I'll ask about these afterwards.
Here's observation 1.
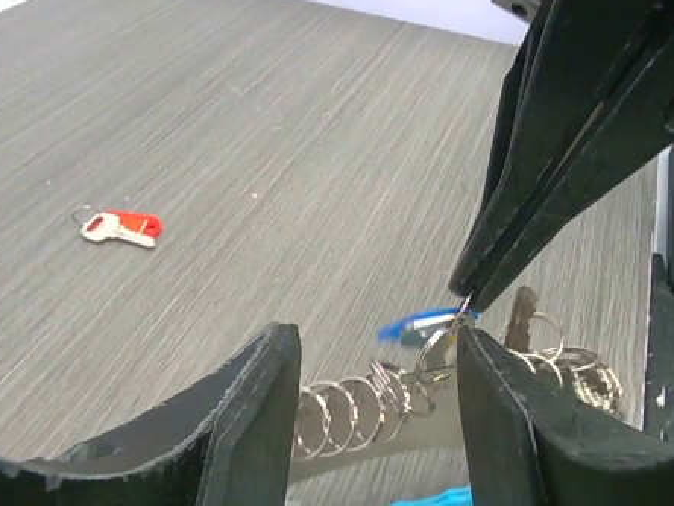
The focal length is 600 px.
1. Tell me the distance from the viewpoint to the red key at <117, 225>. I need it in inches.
16.5 inches.
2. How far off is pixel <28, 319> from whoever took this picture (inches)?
14.2 inches.
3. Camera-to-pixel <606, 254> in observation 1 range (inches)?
16.1 inches.
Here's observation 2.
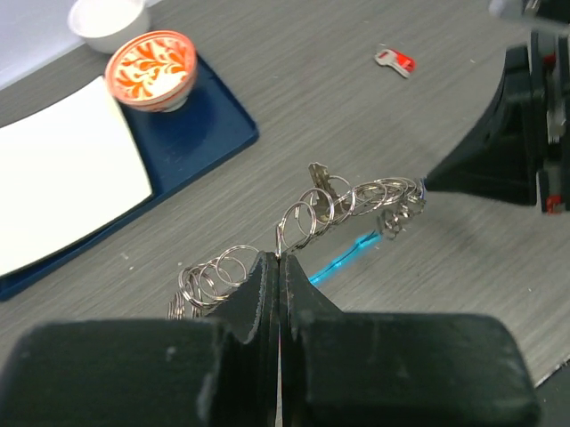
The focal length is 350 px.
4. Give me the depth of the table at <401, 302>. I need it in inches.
13.0 inches.
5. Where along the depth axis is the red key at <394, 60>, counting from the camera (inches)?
17.4 inches.
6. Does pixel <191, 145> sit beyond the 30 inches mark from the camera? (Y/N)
N.
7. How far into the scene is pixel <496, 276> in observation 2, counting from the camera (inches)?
13.0 inches.
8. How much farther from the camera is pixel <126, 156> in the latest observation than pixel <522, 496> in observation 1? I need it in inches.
13.3 inches.
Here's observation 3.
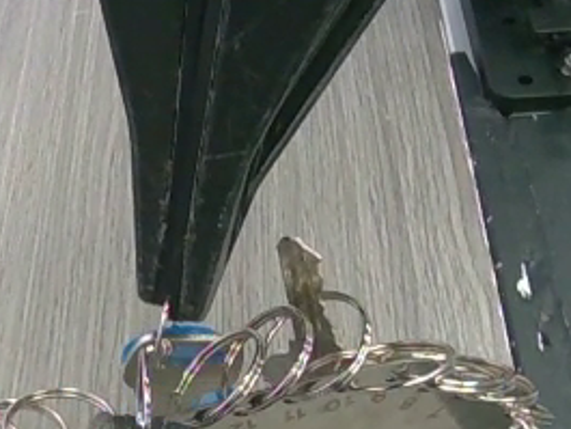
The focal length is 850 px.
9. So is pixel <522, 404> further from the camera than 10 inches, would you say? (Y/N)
N.
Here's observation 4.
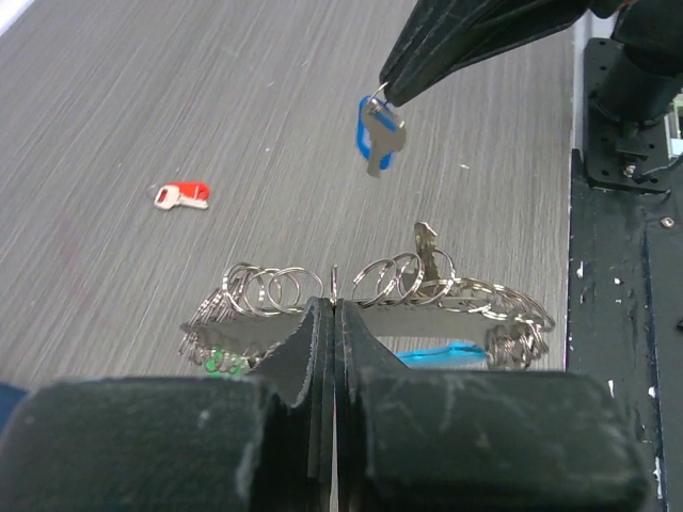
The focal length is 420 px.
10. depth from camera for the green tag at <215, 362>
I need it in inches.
7.2 inches.
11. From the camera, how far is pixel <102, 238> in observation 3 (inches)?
13.4 inches.
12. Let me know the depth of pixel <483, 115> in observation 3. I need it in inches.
15.0 inches.
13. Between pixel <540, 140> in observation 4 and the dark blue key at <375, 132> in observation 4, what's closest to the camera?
The dark blue key at <375, 132> in observation 4.
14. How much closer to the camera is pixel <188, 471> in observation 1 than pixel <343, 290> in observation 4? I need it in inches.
10.9 inches.
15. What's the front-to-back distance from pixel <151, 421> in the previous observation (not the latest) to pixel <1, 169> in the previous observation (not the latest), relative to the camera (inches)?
9.2 inches.
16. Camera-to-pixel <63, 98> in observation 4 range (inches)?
18.6 inches.
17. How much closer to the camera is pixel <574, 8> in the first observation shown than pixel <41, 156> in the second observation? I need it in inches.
12.3 inches.
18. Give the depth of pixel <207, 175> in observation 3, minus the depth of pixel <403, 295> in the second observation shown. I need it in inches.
-7.8 inches.
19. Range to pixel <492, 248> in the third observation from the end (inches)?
13.4 inches.
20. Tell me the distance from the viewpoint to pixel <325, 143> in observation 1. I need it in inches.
19.9 inches.
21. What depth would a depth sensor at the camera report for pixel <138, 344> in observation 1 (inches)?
13.7 inches.
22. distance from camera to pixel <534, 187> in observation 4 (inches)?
14.9 inches.
